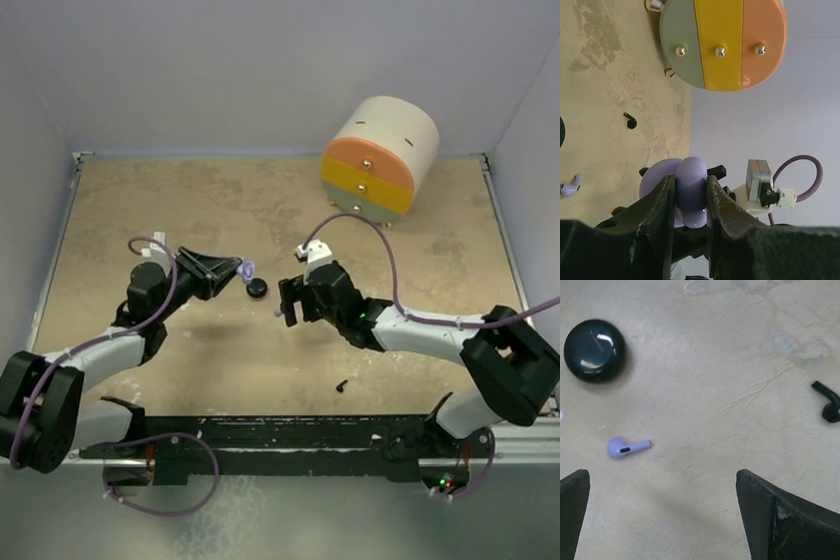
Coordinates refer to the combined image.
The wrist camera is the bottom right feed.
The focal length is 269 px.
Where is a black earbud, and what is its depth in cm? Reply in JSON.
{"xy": [832, 405], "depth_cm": 18.5}
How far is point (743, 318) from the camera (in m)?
0.20
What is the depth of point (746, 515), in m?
0.13
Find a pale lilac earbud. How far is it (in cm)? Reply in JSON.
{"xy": [627, 447], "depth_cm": 20.0}
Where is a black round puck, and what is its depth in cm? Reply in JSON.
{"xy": [593, 350], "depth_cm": 19.6}
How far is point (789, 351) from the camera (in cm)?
19.8
